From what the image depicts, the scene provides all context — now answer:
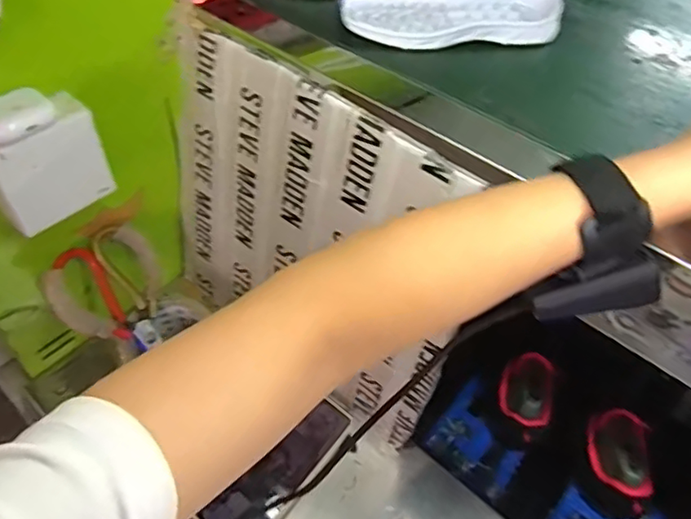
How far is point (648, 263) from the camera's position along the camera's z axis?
0.329 m

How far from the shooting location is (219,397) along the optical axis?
0.256 metres

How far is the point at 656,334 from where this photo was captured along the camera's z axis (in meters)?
0.759

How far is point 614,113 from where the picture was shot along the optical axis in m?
0.461

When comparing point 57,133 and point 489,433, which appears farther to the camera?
point 489,433

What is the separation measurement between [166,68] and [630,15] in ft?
1.471

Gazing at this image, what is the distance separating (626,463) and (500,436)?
0.429 feet

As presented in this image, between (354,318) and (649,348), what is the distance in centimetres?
62.3

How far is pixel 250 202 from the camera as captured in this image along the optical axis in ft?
1.918

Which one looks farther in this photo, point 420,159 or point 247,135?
point 247,135

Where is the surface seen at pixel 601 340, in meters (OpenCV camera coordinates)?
(0.322, 0.100, 0.771)

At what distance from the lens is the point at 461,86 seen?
0.461 m

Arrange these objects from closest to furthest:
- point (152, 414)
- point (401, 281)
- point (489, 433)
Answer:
point (152, 414) → point (401, 281) → point (489, 433)

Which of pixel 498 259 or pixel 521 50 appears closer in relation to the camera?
pixel 498 259

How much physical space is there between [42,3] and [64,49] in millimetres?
47

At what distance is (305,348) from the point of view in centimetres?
27.1

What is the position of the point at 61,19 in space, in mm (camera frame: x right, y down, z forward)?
(-228, -192, 450)

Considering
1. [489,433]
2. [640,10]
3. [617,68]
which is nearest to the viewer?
[617,68]

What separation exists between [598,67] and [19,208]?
1.618 feet

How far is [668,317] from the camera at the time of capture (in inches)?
29.40

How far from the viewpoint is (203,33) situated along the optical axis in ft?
1.685

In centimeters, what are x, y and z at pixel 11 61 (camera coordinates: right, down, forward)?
(-26.2, -15.5, 44.0)

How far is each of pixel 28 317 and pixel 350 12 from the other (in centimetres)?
43.7
